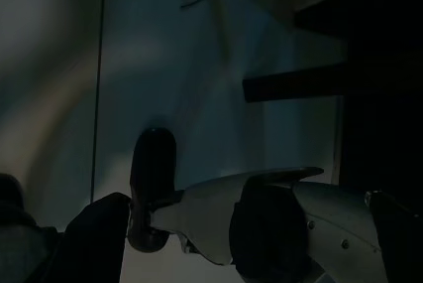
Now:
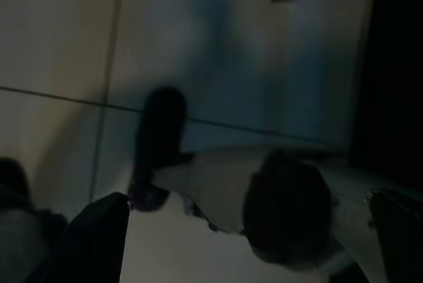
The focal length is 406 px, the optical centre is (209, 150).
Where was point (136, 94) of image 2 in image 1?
hidden
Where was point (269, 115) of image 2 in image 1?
hidden
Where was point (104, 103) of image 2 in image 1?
hidden
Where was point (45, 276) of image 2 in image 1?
on the gripper
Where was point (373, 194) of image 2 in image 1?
on the gripper
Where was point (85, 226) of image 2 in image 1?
on the gripper
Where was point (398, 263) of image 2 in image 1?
on the gripper
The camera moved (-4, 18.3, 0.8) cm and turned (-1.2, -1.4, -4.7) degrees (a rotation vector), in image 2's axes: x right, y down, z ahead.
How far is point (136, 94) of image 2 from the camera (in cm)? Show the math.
Same point in image 1: hidden, so can't triangulate
Depth by eye ≈ 60.6 cm
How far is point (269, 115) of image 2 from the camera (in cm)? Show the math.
Same point in image 1: hidden, so can't triangulate
Depth by eye ≈ 71.8 cm
